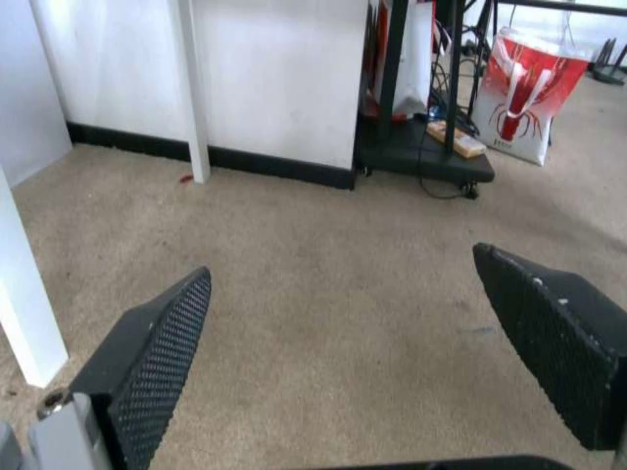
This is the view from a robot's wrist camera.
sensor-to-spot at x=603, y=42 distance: 2387 mm
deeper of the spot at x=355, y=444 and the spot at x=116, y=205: the spot at x=116, y=205
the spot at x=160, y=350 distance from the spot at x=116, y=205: 860 mm
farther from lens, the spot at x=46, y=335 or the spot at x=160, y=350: the spot at x=46, y=335
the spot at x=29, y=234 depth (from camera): 707 mm
